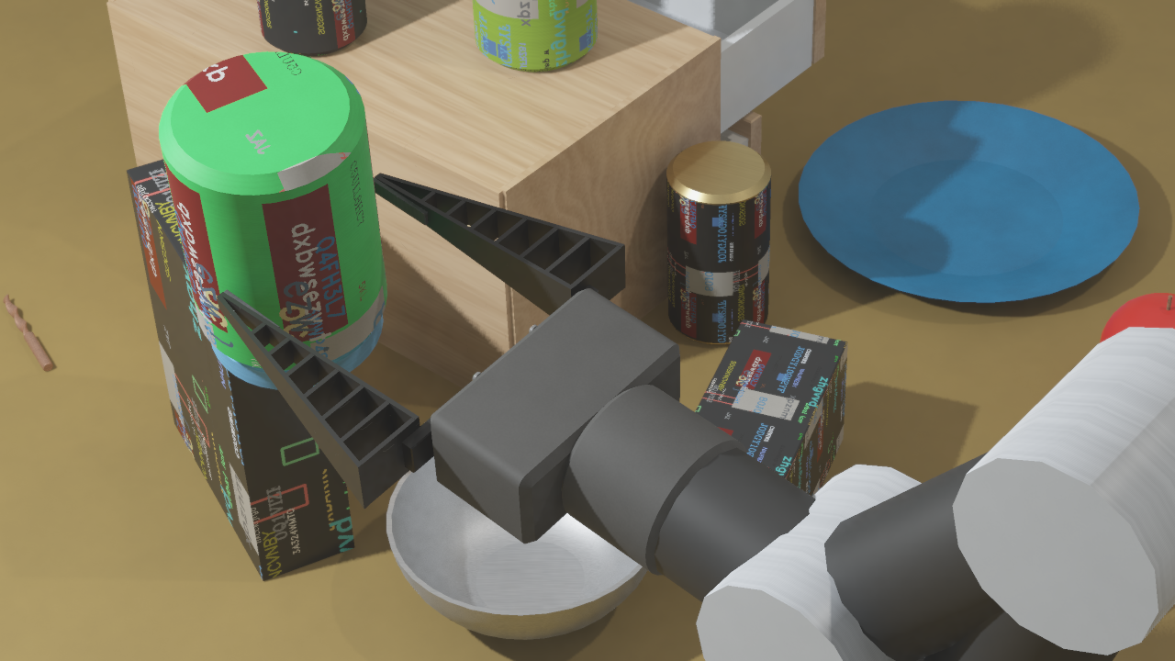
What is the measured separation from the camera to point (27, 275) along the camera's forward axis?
1.650m

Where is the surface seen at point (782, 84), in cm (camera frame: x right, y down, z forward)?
(13.3, -16.7, 163.6)

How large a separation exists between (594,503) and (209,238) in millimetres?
208

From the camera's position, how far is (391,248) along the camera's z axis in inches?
59.69

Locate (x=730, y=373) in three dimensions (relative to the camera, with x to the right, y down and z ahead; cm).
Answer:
(8.5, 2.5, 142.7)

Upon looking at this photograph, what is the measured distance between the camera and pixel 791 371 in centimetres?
142.6

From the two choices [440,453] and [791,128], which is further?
[791,128]

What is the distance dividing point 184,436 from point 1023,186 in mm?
609

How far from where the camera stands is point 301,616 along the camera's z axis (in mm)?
1395

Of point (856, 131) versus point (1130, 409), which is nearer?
point (1130, 409)

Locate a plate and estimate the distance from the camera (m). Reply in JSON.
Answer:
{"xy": [968, 201], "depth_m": 1.675}

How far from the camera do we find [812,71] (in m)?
1.813

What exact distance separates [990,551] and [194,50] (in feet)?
2.877

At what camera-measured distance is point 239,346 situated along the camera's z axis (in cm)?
107.2

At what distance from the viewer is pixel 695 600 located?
1395 mm

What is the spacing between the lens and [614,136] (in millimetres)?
1480

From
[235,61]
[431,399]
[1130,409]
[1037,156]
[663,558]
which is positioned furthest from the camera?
[1037,156]

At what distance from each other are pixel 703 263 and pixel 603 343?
541 millimetres
